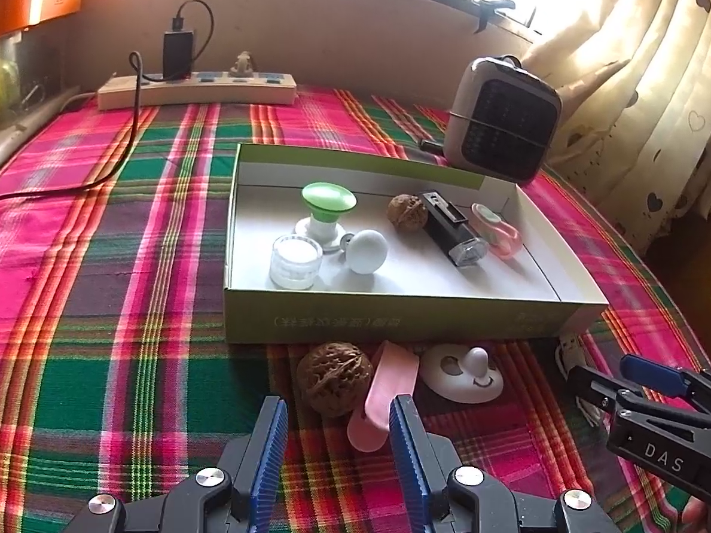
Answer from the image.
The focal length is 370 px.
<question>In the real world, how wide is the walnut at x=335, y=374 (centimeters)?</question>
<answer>3.0</answer>
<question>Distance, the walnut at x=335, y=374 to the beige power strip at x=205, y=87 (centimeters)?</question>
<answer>39.8</answer>
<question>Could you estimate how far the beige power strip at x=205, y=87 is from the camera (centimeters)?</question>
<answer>36.1</answer>
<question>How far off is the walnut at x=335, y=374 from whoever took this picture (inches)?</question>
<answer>5.5</answer>
